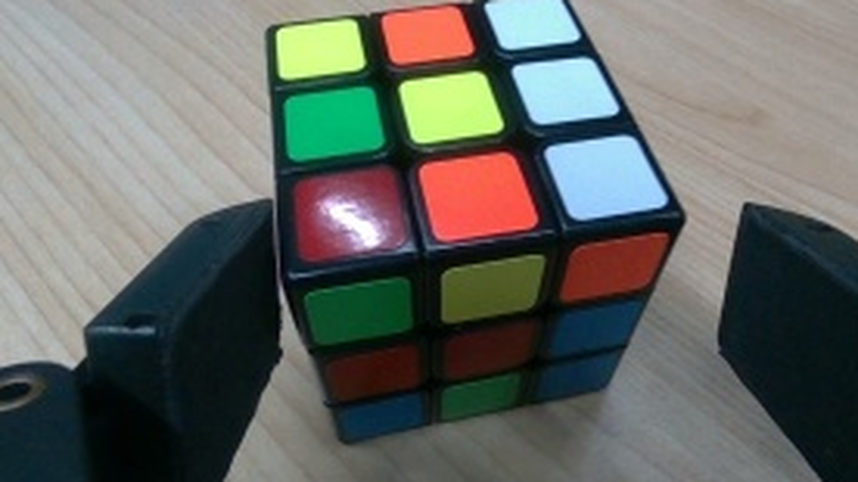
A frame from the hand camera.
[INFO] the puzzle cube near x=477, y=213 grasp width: 4.5 cm
